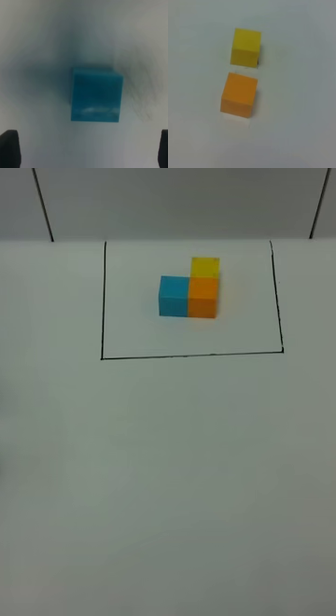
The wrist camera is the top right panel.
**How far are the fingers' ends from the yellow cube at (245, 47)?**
29.3 cm.

